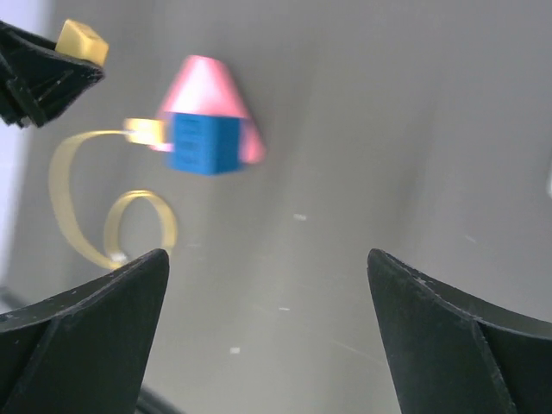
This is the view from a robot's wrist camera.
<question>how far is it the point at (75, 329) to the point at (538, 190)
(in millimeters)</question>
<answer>around 343 mm</answer>
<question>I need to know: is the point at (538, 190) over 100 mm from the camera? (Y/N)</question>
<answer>Y</answer>
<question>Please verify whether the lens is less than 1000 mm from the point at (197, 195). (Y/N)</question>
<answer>Y</answer>
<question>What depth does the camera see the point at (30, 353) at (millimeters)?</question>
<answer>around 64 mm</answer>
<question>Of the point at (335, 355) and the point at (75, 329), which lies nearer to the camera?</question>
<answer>the point at (75, 329)</answer>
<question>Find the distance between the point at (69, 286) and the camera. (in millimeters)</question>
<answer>around 571 mm</answer>
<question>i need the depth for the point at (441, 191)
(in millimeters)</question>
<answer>around 318 mm</answer>
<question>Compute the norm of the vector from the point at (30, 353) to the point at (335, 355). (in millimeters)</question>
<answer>around 342 mm</answer>
